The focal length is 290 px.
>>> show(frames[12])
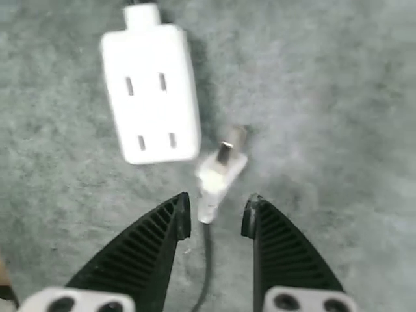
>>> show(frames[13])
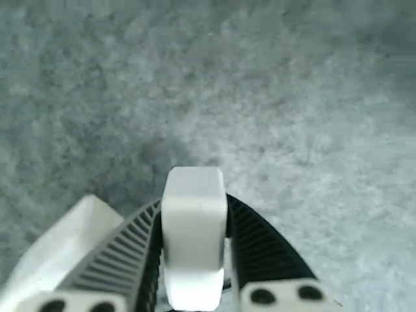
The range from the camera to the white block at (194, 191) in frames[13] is 0.105 metres.
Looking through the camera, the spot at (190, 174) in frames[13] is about 0.112 metres away.
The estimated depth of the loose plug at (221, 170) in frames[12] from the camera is 0.127 metres.
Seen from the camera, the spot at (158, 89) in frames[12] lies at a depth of 0.105 metres.
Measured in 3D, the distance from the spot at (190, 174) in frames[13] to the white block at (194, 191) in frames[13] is 0.009 metres.
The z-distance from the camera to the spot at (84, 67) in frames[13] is 0.110 metres.
